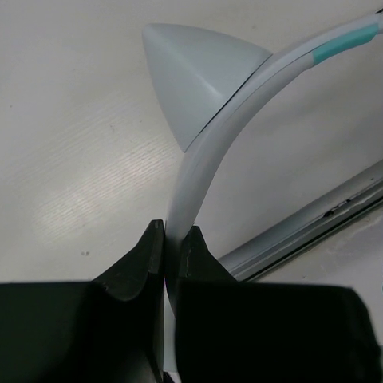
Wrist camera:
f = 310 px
I want the one farther from the camera, the headband seen at (x=206, y=160) or the point at (x=130, y=243). point at (x=130, y=243)
I want the one farther from the camera, the point at (x=202, y=47) or the point at (x=135, y=209). point at (x=135, y=209)
I want the one farther from the camera, the point at (x=72, y=320) or the point at (x=319, y=240). point at (x=319, y=240)
I want the one farther from the camera, the point at (x=190, y=123) or the point at (x=213, y=224). point at (x=213, y=224)
